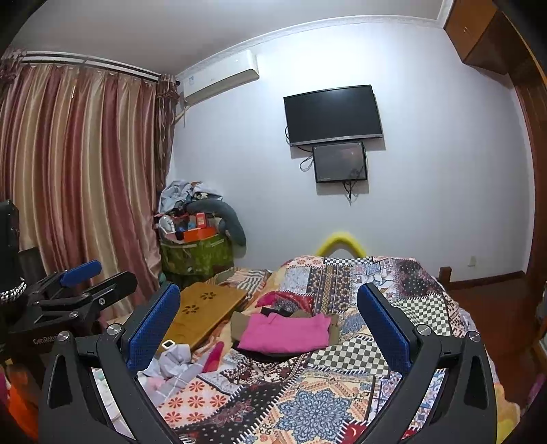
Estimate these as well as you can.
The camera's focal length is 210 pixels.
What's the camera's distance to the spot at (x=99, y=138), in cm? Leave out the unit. 124
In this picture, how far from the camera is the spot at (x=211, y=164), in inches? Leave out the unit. 78
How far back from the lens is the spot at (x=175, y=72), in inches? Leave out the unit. 72
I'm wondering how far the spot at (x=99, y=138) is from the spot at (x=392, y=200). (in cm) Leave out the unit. 243
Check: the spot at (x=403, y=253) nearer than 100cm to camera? nope
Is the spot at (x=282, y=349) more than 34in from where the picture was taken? nope
